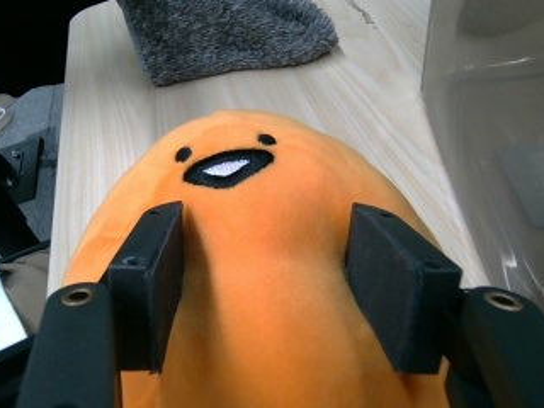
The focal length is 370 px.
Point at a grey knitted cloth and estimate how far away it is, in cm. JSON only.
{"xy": [201, 38], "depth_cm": 27.5}
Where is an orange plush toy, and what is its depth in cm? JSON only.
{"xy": [272, 345], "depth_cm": 8.5}
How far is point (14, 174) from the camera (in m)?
1.30
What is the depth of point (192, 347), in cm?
9.0
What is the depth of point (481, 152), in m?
0.20
